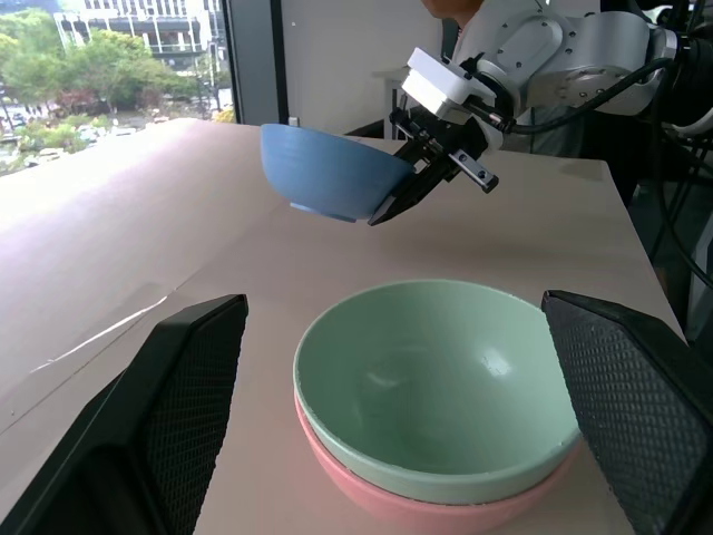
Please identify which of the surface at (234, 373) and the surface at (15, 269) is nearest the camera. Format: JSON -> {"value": "surface at (234, 373)"}
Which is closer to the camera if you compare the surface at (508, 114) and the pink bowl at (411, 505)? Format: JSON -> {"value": "pink bowl at (411, 505)"}
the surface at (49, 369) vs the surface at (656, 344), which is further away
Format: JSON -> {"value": "surface at (49, 369)"}
